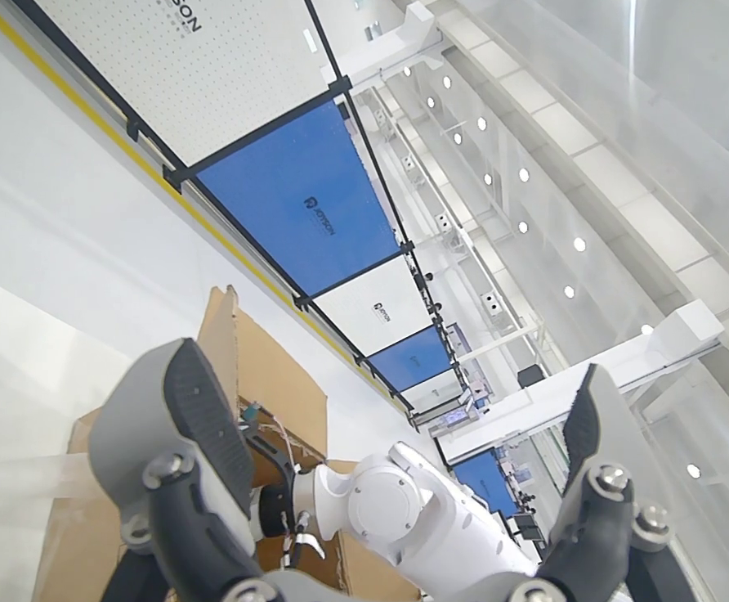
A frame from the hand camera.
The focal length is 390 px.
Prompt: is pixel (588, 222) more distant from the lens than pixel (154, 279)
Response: yes

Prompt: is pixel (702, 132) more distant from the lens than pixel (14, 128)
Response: yes

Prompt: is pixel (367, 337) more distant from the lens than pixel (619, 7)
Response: no

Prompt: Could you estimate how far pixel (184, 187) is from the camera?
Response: Pixel (184, 187) appears at a camera distance of 248cm.

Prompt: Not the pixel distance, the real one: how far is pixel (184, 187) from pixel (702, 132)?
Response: The distance of pixel (184, 187) from pixel (702, 132) is about 615cm.

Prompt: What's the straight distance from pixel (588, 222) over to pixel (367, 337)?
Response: In the real scene, pixel (588, 222) and pixel (367, 337) are separated by 455cm, point to point.

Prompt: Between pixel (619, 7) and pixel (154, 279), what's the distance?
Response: The distance from pixel (619, 7) to pixel (154, 279) is 668cm.

